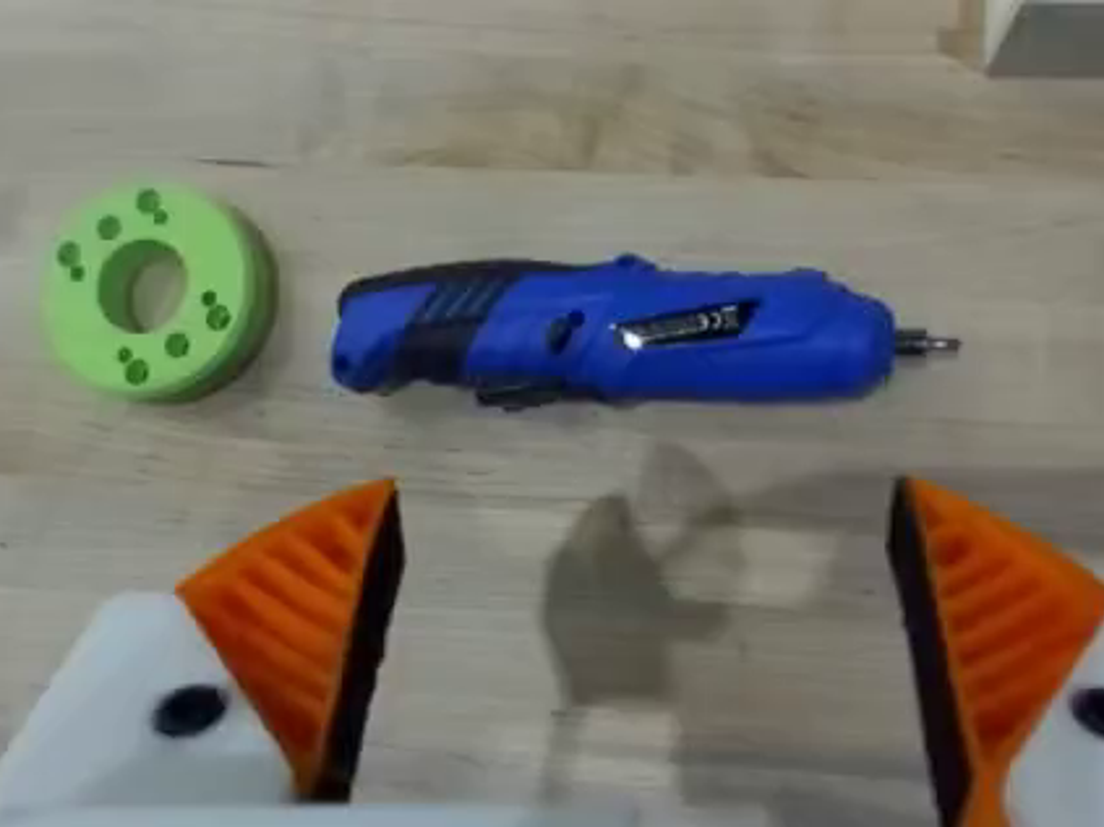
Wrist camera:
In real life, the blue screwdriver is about 20 cm long.
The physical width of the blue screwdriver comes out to 5 cm.
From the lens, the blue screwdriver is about 33 cm away.
